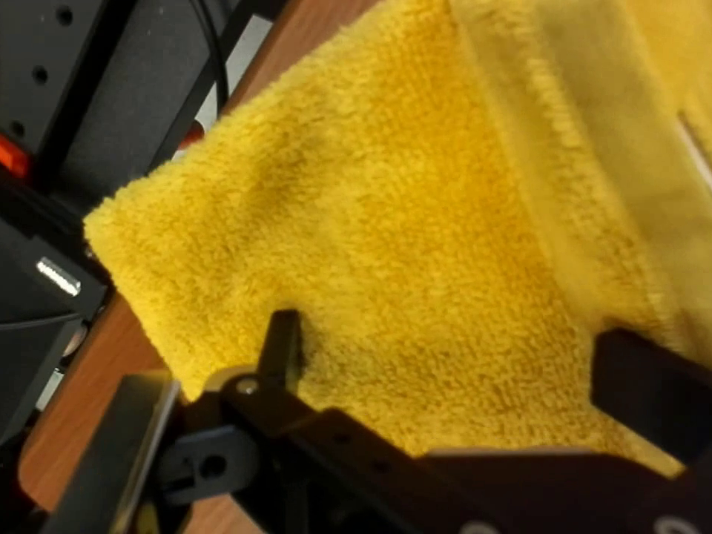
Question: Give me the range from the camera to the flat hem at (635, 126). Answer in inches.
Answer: Roughly 4.9 inches.

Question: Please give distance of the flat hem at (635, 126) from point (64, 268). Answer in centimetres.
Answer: They're about 18.5 centimetres apart.

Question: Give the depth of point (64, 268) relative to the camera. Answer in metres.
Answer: Its depth is about 0.195 metres.

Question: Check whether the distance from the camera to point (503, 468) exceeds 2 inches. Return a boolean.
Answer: true

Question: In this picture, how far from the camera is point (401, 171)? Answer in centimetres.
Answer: I'd say 14.3 centimetres.

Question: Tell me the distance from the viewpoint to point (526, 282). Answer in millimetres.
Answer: Approximately 146 millimetres.

